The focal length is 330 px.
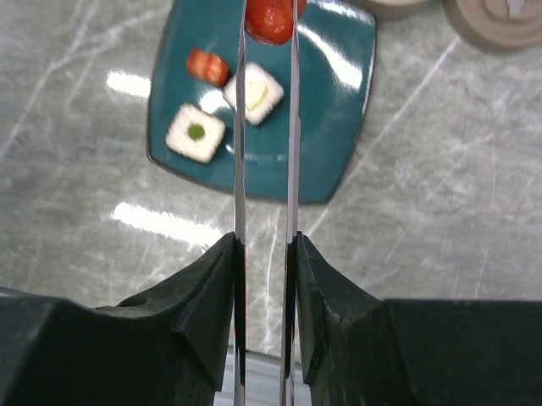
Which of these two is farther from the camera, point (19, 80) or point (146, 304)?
point (19, 80)

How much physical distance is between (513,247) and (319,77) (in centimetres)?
25.0

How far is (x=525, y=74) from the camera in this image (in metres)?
0.308

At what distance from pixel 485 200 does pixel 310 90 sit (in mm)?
199

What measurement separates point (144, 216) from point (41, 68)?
6.56 inches

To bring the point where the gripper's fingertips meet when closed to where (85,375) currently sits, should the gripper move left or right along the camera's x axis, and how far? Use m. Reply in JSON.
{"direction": "left", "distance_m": 0.017}

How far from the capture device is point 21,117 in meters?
0.310

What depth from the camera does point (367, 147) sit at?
0.314 metres

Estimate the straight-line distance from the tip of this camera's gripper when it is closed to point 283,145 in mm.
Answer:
165

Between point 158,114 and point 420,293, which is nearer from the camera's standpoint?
point 158,114

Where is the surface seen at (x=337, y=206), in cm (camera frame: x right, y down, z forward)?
(5.7, 0.5, 31.9)

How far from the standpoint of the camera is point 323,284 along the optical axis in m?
0.088

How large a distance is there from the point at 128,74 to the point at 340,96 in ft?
0.646

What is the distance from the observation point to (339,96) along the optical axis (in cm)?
29.5

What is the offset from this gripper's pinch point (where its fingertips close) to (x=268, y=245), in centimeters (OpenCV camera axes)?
(-0.4, 2.4, 17.3)

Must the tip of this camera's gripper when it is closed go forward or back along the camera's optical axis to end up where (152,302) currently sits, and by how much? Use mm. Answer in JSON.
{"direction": "back", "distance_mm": 75}

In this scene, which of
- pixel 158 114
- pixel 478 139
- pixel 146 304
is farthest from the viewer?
pixel 478 139

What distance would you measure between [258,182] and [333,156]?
70mm

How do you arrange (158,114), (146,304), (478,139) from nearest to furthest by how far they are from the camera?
1. (146,304)
2. (158,114)
3. (478,139)

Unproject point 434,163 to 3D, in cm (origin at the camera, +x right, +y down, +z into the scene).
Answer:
(14.9, -3.6, 31.5)

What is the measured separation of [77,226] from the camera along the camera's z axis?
32.0 centimetres

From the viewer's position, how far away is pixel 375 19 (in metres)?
0.280

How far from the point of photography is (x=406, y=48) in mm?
306

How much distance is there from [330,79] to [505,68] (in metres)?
0.167

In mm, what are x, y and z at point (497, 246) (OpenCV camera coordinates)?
(215, 44, 322)

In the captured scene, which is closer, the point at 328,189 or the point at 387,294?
the point at 328,189

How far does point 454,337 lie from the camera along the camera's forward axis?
0.031 m
